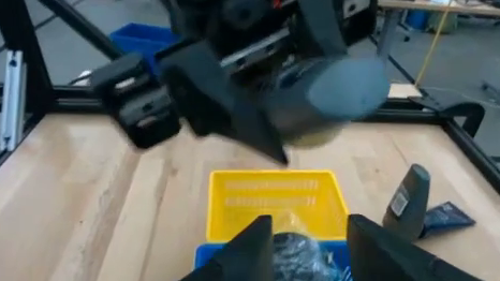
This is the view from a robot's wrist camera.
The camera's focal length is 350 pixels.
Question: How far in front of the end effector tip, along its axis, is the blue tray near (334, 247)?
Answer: It's 19.7cm.

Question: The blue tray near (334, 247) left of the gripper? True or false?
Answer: false

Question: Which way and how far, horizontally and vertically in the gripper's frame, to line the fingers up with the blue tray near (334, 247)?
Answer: It's 4.8cm right and 13.5cm down in the gripper's frame.

